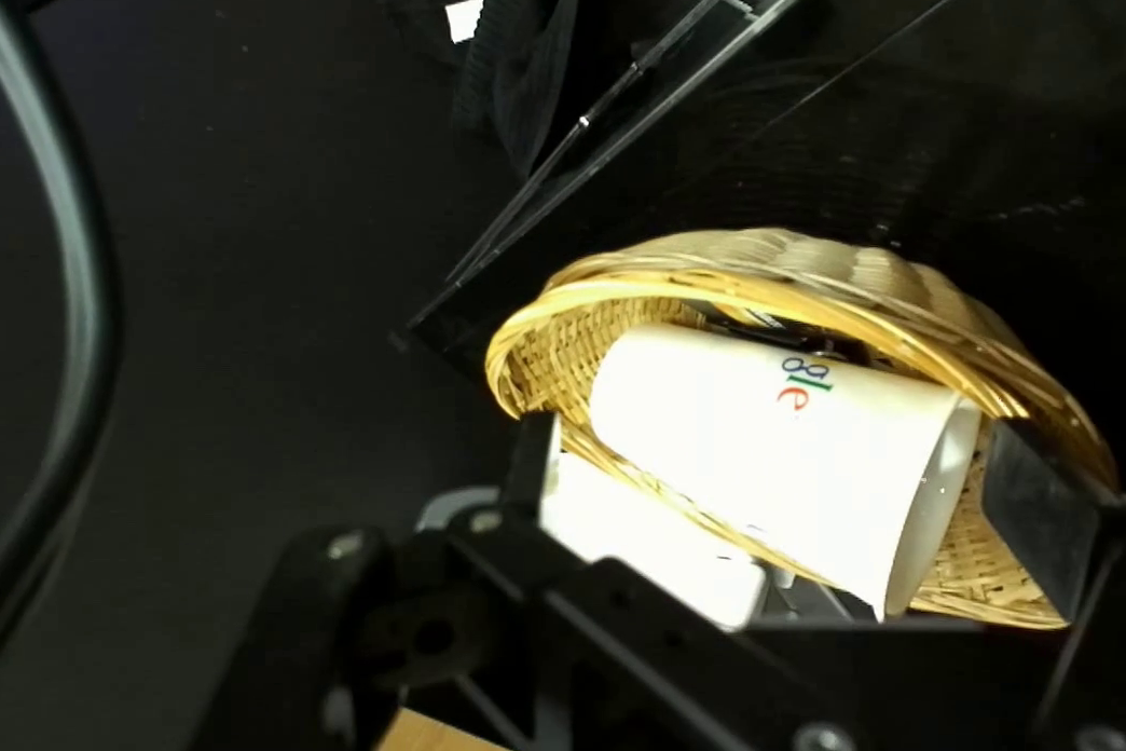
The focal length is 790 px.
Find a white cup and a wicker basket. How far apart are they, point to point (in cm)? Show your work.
White cup: pixel (812, 448), depth: about 26.1 cm
Wicker basket: pixel (879, 300), depth: about 24.1 cm
Difference in the image plane: about 5.0 cm
Depth difference = 26.1 - 24.1 = 2.0 cm
Distance = sqrt(difference in the image plane^2 + depth difference^2) = sqrt(5.0^2 + 2.0^2) = 5.4 cm
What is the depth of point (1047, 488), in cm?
13.8
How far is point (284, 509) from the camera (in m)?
0.541
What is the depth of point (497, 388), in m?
0.325
